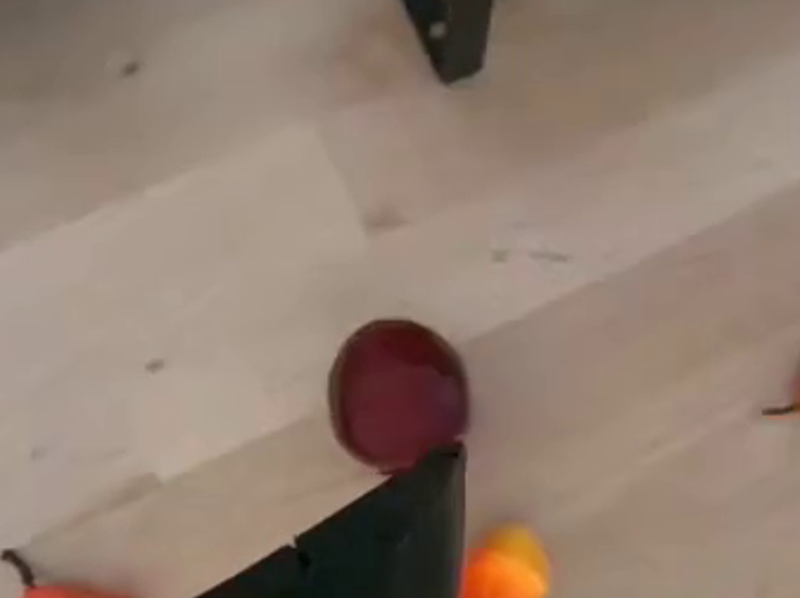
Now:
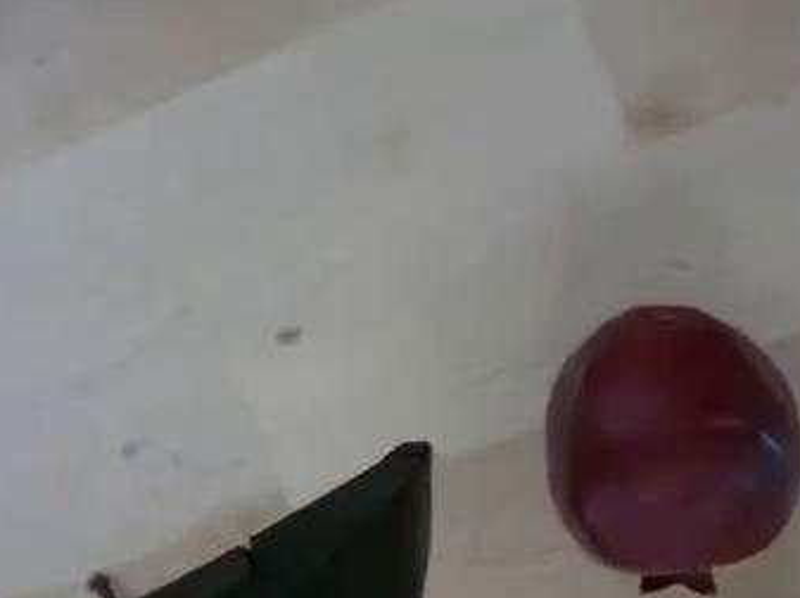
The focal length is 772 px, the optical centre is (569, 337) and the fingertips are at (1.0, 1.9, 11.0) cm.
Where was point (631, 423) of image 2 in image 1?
[366, 372]
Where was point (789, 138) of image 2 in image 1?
[459, 232]
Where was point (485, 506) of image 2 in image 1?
[294, 463]
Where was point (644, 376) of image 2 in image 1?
[371, 348]
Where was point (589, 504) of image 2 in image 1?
[353, 427]
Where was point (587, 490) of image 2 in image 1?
[351, 419]
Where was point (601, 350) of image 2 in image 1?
[353, 342]
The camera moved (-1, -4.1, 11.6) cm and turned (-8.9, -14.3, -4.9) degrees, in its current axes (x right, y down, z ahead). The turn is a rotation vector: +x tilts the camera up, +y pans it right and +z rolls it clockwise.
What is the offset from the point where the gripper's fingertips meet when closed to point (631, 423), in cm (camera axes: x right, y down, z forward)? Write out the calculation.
In image 1: (366, 372)
Lens distortion: small
Without the rotation = (366, 372) rotated by (8.9, 14.3, 4.9) degrees = (566, 243)
Parallax in y = 243 − 423 = -180 px
Pixels from centre = 243 − 337 = -94 px
Depth = (focal length × move down − pixels from centre × move ahead) ÷ parallax = (772 × (-4.1) − (-94) × 11.6) ÷ (-180) = (-3165.2 − (-1090.4)) ÷ (-180) = -2074.8 ÷ (-180) = 11.5 cm
Right of the camera = (x − centre x) × depth ÷ focal length = (631 − 569) × 11.5 ÷ 772 = 0.9 cm
Down from the camera = (y − centre y) × depth ÷ focal length = (423 − 337) × 11.5 ÷ 772 = 1.3 cm
From the fingertips = (right, down, depth) − fingertips = (0.9, 1.3, 11.5) − (1.0, 1.9, 11.0) = (-0.1, -0.6, 0.5) cm
Would the fingertips close on that exact spot? maybe
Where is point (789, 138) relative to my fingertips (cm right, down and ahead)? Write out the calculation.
In image 1: (459, 232)
Lens distortion: small
Without the rotation = (459, 232) rotated by (8.9, 14.3, 4.9) degrees = (667, 105)
Parallax in x = 667 − 789 = -122 px
Pixels from centre = 667 − 569 = 98 px
Depth = (focal length × move right − pixels from centre × move ahead) ÷ parallax = (772 × (-1) − 98 × 11.6) ÷ (-122) = (-772 − 1136.8) ÷ (-122) = -1908.8 ÷ (-122) = 15.6 cm
Right of the camera = (x − centre x) × depth ÷ focal length = (789 − 569) × 15.6 ÷ 772 = 4.4 cm
Down from the camera = (y − centre y) × depth ÷ focal length = (138 − 337) × 15.6 ÷ 772 = -4.0 cm
From the fingertips = (right, down, depth) − fingertips = (4.4, -4.0, 15.6) − (1.0, 1.9, 11.0) = (3.4, -5.9, 4.6) cm
Would the fingertips close on that exact spot? no
